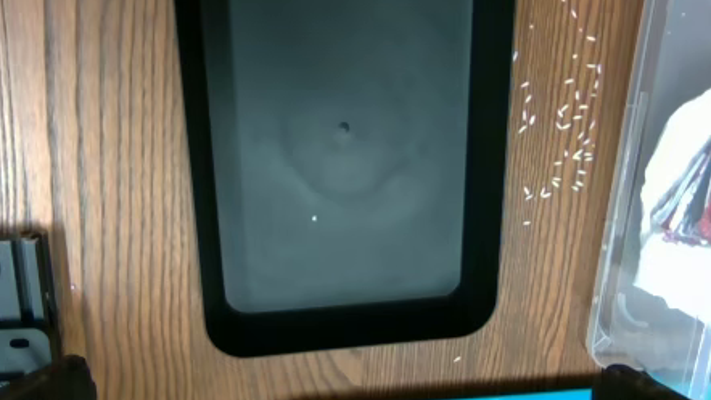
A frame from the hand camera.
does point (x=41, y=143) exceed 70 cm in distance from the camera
no
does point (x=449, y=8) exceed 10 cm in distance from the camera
yes
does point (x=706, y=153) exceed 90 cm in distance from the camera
no
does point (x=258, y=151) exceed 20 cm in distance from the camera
yes
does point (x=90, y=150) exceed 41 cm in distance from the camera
no
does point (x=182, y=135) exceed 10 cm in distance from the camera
yes
